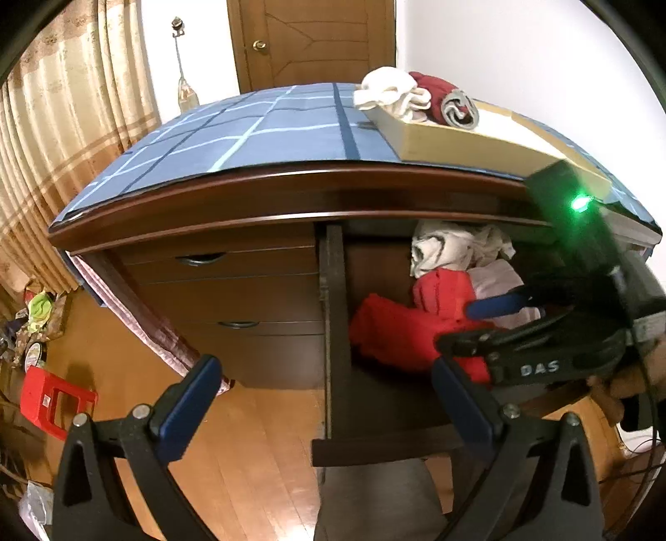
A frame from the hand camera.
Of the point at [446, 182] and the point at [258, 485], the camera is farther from the point at [258, 485].
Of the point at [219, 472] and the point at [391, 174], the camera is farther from the point at [219, 472].
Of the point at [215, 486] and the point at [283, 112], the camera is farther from the point at [215, 486].
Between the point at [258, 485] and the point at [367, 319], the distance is 64.5 cm.
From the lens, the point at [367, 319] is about 18.5 cm away.
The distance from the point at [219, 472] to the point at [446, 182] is 80.1 cm.
